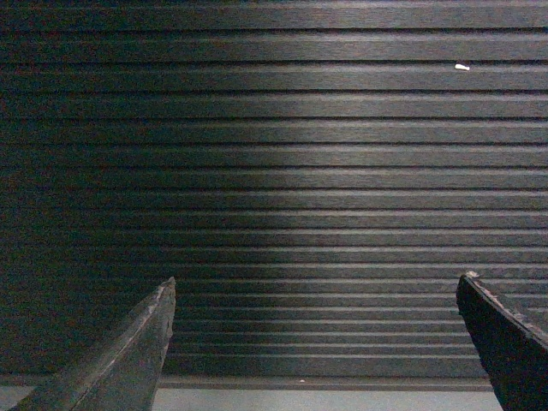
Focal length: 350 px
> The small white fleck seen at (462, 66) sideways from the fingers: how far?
13.1 cm right
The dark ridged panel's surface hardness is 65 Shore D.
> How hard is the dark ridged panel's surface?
The panel's surface hardness is 65 Shore D.
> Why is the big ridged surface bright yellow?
It isn't yellow; the ridged surface is dark, blackish grey.
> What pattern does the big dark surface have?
Parallel horizontal ridges
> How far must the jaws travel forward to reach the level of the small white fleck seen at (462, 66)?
21.9 cm
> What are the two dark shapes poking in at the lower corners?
They look like the gripper's fingers.
